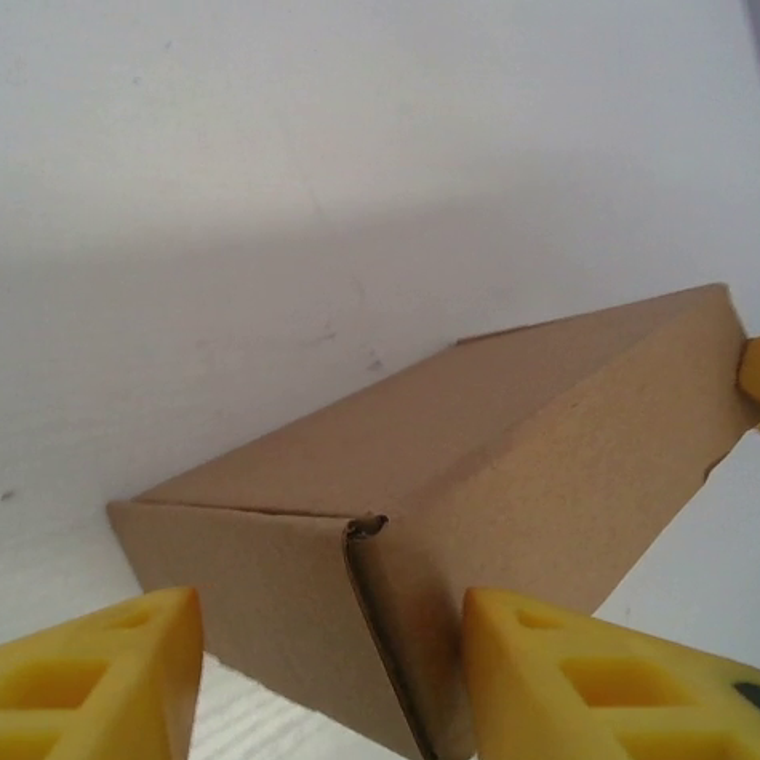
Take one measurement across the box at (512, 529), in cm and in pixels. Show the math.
Actual size ≈ 15.2 cm
Opposite edges: (223, 662), (759, 416)
Size in the image = √((759 - 223)² + (662 - 416)²) = 590 px
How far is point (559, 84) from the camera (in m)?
0.332
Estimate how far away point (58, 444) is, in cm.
16.0
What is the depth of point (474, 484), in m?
0.100
